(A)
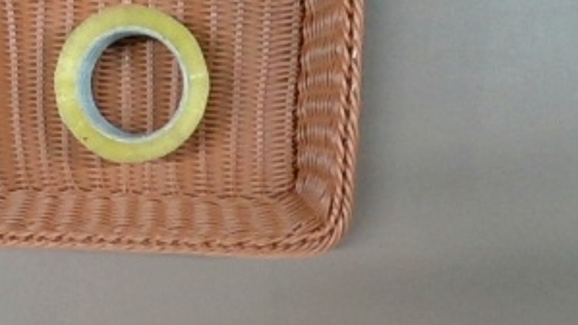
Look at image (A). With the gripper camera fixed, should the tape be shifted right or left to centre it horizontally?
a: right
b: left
a
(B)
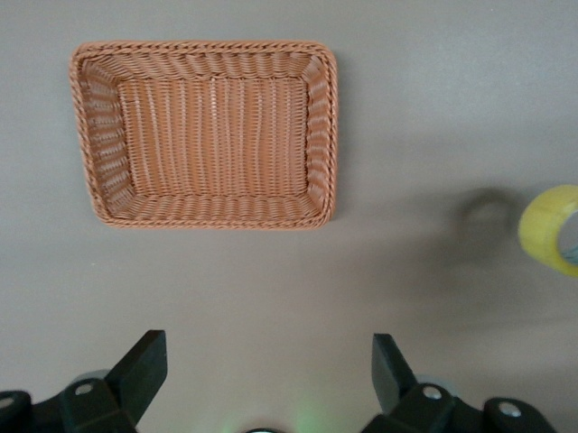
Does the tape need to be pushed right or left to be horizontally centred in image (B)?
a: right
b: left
b
